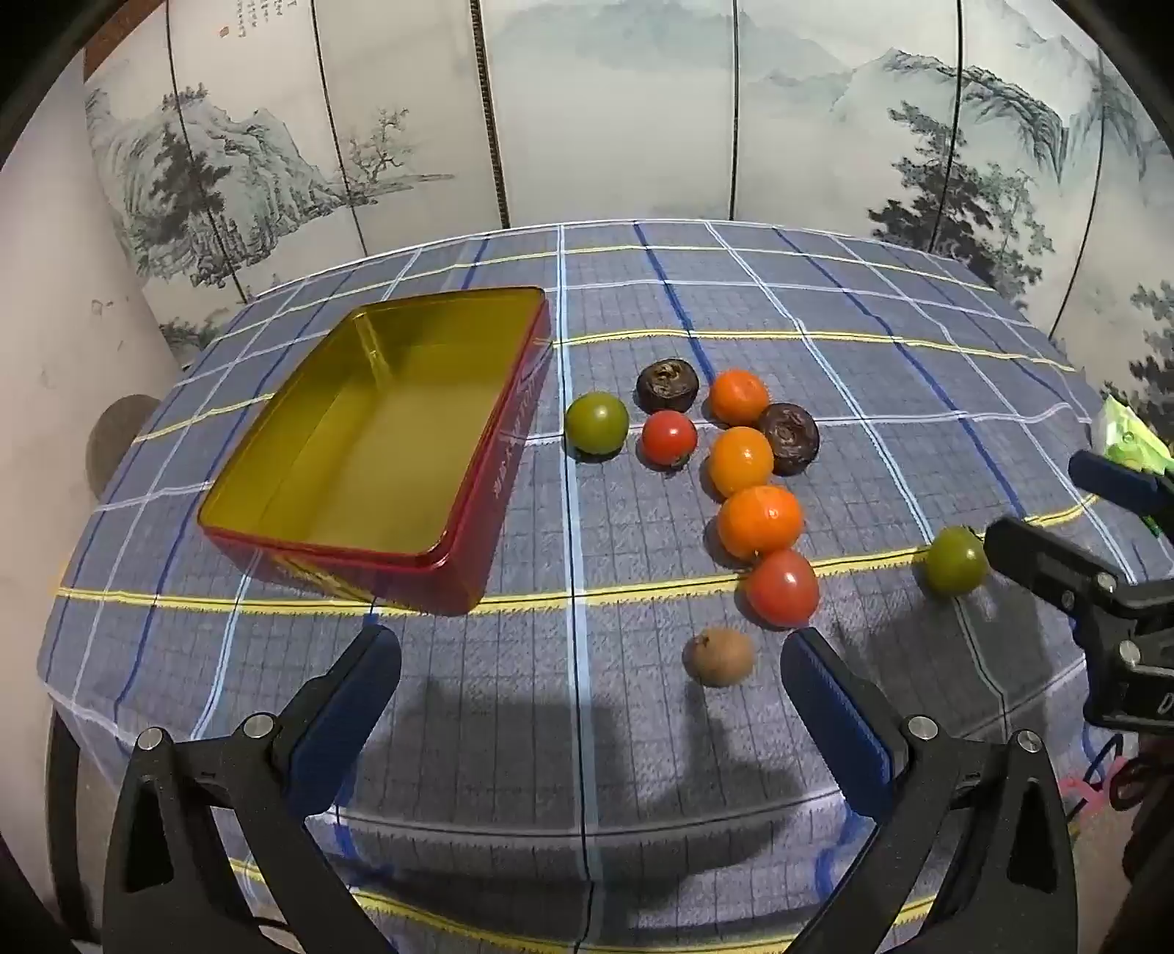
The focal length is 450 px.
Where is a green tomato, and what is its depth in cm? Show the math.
Position in the image: (596, 423)
Opposite edges: (597, 391), (597, 460)
Size in the image = 460 − 391 = 69 px
Real size ≈ 3.8 cm
Depth = focal length × real size / size in the image = 450 × 3.8 / 69 = 24.8 cm
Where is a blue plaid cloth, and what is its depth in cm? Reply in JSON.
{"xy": [844, 309], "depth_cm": 37.5}
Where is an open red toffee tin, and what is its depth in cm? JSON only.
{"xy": [382, 434], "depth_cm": 28.8}
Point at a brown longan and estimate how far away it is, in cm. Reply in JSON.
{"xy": [720, 655], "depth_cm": 16.1}
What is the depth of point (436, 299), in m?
0.313
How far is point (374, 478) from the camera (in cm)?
26.2
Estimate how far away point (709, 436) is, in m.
0.265
